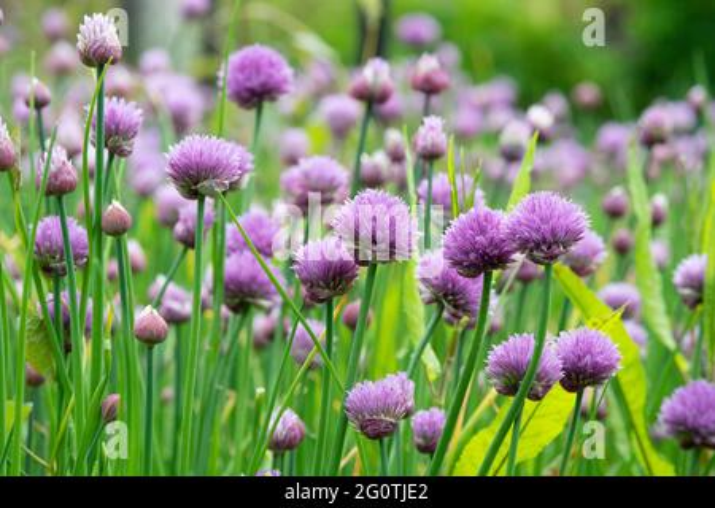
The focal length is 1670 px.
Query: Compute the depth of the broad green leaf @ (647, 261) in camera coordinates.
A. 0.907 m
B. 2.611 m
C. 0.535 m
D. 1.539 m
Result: A
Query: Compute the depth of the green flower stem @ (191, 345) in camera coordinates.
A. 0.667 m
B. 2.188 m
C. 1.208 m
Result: A
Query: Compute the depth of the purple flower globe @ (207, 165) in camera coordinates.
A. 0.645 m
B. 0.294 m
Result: A
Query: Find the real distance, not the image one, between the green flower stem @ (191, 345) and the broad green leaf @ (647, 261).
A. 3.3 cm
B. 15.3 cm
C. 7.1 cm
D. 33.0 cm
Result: D
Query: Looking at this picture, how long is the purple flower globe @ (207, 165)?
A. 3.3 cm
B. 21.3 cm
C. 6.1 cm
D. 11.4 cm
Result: A
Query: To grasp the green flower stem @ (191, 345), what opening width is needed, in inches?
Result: 0.1 in.
